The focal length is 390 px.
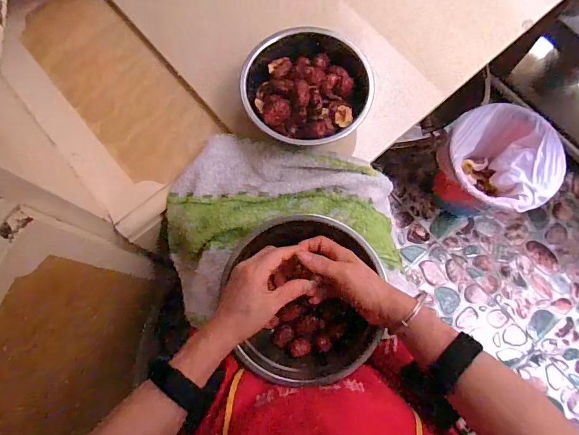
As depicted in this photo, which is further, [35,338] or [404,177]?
[404,177]

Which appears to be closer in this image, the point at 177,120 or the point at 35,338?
the point at 35,338

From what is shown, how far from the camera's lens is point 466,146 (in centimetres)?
75.5

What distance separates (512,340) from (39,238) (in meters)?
0.914

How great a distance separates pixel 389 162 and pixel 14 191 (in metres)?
0.800

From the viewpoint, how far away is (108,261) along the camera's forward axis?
0.530m

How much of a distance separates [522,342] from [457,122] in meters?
0.506

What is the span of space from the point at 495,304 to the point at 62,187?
0.880m

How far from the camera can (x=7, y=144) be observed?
0.524 meters

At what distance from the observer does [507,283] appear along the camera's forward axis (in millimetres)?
895

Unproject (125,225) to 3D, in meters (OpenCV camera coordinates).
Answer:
(-0.223, 0.011, 0.532)

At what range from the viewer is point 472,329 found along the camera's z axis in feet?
2.848

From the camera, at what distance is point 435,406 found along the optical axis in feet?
1.360

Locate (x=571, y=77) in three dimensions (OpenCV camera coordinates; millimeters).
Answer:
(652, -324, 904)

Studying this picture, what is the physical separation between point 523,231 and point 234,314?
80.9cm

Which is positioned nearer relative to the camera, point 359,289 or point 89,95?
point 359,289

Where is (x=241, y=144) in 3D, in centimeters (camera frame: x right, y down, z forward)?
(-6.3, -9.7, 51.7)

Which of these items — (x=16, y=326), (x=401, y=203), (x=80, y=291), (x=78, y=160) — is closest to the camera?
(x=16, y=326)

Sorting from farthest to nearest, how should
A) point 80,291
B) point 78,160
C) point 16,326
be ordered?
point 78,160 > point 80,291 > point 16,326

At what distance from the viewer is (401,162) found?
0.970 metres

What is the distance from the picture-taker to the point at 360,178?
518 mm

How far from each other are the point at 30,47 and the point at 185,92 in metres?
0.253

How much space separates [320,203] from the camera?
503 millimetres
